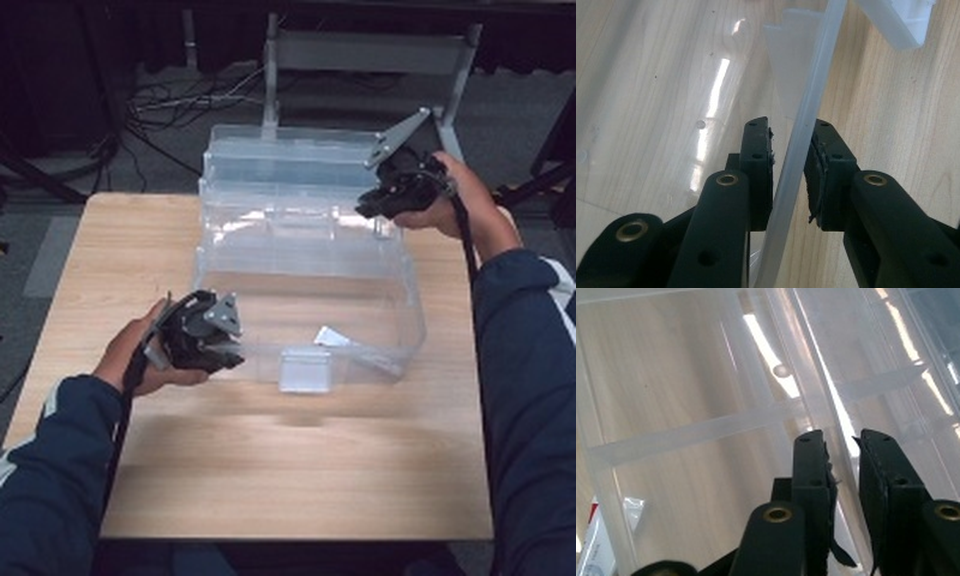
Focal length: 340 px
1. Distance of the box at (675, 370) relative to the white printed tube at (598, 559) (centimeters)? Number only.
15.2
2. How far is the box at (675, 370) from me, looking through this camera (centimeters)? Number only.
30.0
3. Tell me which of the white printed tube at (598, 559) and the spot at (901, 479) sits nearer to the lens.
spot at (901, 479)
